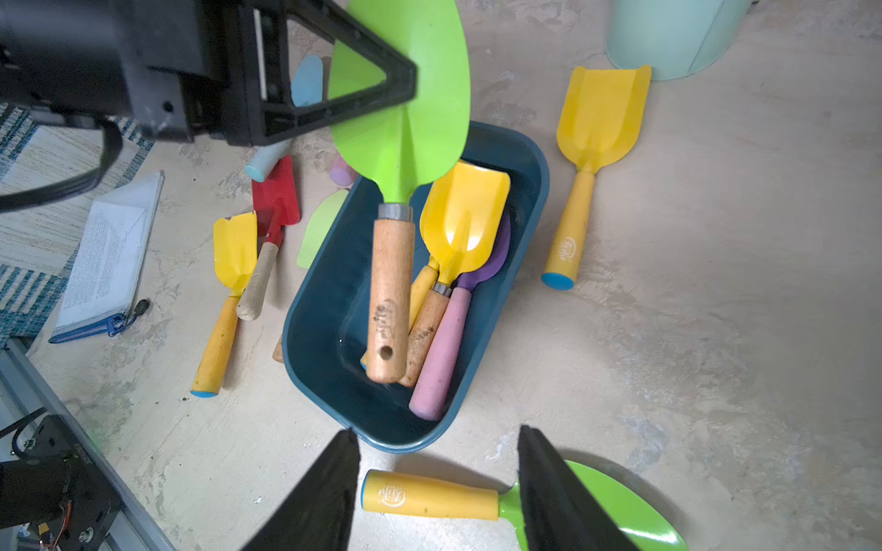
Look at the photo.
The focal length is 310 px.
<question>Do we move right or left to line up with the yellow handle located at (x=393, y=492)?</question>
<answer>left</answer>
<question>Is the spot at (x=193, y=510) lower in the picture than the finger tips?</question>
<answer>yes</answer>
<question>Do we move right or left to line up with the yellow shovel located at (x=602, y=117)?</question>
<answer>right</answer>
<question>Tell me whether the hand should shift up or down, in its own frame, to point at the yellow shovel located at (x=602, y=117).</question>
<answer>up</answer>
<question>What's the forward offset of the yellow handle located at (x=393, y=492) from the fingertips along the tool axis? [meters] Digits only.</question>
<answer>0.076</answer>
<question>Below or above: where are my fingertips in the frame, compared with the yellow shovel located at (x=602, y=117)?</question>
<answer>below</answer>
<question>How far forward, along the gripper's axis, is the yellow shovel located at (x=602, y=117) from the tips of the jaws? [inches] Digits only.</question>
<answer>10.1</answer>
